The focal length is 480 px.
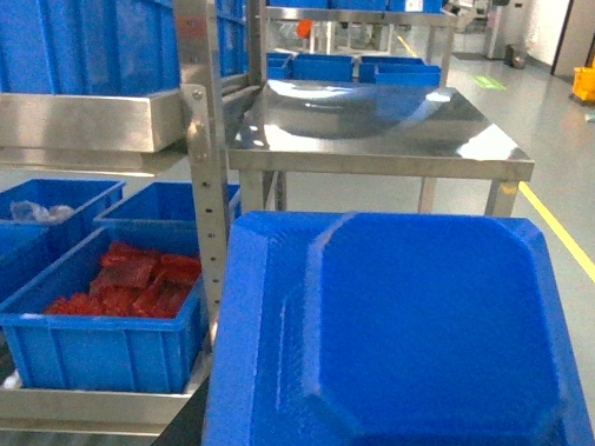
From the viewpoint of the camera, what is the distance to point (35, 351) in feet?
2.939

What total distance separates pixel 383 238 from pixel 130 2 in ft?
2.642

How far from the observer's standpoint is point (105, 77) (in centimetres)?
69.3

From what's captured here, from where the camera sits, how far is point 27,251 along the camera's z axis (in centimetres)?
119.7

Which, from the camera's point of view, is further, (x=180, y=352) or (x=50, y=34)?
(x=180, y=352)

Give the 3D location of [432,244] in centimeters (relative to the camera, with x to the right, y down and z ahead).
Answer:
(1.9, 0.3, 6.5)

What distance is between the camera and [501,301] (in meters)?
0.061

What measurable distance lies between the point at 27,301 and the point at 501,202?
0.951m

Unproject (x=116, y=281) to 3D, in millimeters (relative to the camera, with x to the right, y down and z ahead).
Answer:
(-437, 144, 1174)

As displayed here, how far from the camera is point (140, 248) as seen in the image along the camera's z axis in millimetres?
1301

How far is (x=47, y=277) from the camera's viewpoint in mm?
1036

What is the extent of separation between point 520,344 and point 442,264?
0.014 meters

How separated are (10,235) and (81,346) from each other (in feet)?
1.921

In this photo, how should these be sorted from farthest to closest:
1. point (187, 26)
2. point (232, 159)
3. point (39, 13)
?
1. point (232, 159)
2. point (187, 26)
3. point (39, 13)

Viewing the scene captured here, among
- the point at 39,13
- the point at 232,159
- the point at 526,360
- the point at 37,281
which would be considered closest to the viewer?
the point at 526,360

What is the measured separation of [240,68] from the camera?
56.53 inches

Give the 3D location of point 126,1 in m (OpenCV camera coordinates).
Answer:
(-0.252, -0.328, 0.740)

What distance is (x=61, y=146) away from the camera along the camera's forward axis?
64.6 cm

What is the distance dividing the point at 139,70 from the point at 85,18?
16.9cm

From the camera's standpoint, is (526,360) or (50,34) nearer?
(526,360)

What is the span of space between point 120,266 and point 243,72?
664 millimetres

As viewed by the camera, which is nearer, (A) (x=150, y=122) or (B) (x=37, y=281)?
(A) (x=150, y=122)

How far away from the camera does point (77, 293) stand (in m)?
1.146
